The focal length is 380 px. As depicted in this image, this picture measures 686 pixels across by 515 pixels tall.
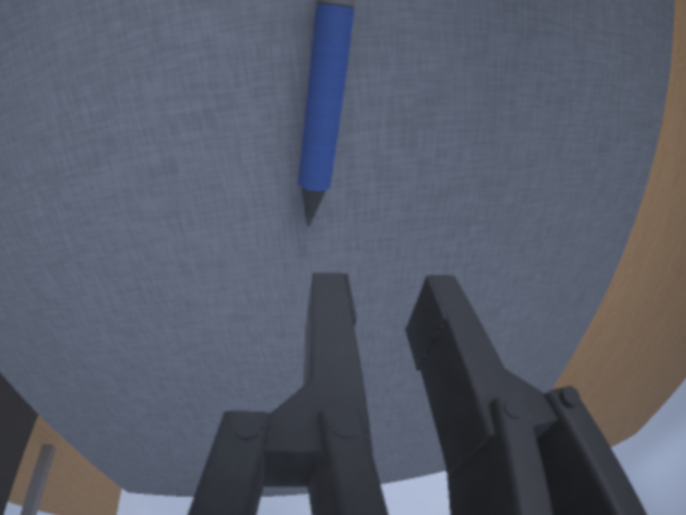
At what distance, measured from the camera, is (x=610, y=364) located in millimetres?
2104

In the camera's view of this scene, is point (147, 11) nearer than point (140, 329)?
Yes

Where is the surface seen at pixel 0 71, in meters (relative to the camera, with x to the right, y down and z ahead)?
(-0.178, -0.102, 0.121)

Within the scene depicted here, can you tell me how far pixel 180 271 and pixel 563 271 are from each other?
0.296m

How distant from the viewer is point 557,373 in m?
0.390

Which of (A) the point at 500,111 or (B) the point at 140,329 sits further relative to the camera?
(B) the point at 140,329

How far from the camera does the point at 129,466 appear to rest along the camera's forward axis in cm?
39.1

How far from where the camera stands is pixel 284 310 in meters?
0.253

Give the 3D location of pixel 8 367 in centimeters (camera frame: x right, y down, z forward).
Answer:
(-32.3, 11.5, 25.2)

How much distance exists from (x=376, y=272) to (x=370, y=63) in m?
0.130

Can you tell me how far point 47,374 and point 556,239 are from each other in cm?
45.8

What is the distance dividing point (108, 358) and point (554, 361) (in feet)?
1.467

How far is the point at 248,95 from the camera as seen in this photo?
167 mm

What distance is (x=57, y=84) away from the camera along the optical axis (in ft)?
0.451

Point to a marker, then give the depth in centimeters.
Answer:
[326,89], 15.6 centimeters

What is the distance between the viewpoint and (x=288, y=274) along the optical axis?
0.235 m

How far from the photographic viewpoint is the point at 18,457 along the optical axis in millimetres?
864
